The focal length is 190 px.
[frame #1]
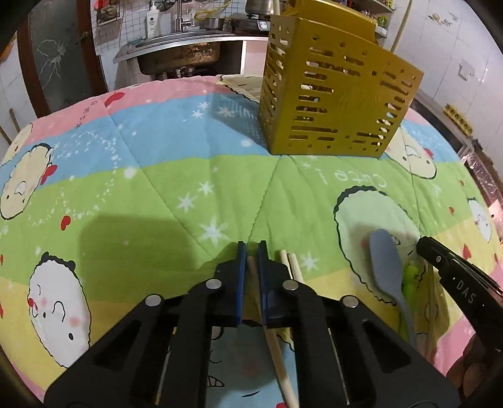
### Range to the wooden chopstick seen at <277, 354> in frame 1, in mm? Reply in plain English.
Roughly 83 millimeters from the viewpoint.

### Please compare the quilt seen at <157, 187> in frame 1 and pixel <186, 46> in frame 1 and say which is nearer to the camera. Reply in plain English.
The quilt seen at <157, 187> in frame 1 is closest.

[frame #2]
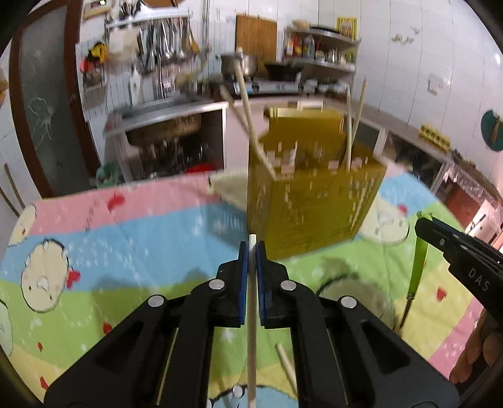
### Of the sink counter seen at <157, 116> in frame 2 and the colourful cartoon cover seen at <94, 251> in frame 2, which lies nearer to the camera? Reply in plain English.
The colourful cartoon cover.

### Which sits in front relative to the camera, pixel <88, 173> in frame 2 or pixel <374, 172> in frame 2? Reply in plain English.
It's pixel <374, 172> in frame 2.

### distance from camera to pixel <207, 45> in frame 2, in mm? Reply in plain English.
1045 millimeters.

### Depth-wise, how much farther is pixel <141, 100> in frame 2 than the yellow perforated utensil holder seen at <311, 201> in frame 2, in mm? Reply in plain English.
Depth difference is 848 millimeters.

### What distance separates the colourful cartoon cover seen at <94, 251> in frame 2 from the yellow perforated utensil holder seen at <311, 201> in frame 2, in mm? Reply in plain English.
About 298 millimeters, straight-line.

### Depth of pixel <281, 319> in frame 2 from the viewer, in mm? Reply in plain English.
Approximately 63 millimeters.

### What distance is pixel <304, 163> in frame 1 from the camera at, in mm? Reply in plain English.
Roughly 176 millimeters from the viewpoint.

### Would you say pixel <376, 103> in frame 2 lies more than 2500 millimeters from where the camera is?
no

